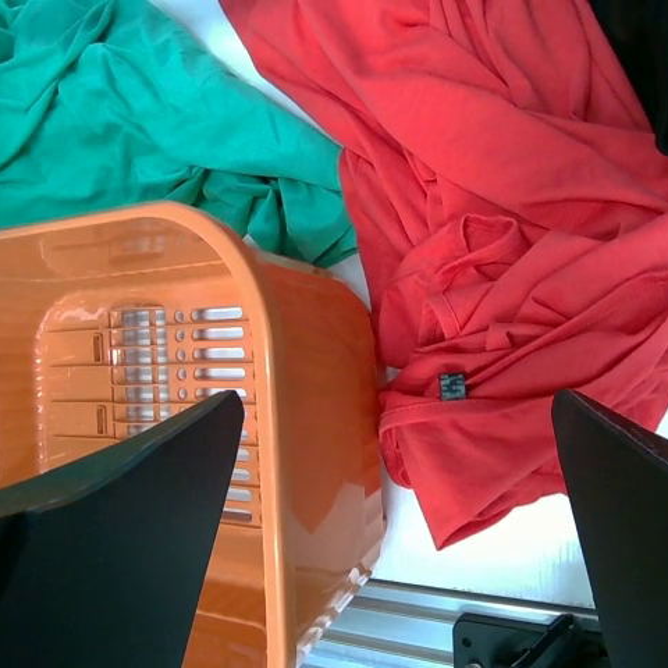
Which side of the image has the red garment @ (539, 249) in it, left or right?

right

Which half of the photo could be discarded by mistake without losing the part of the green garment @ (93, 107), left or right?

right

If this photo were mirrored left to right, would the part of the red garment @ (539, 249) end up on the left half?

yes

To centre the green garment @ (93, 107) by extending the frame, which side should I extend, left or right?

left

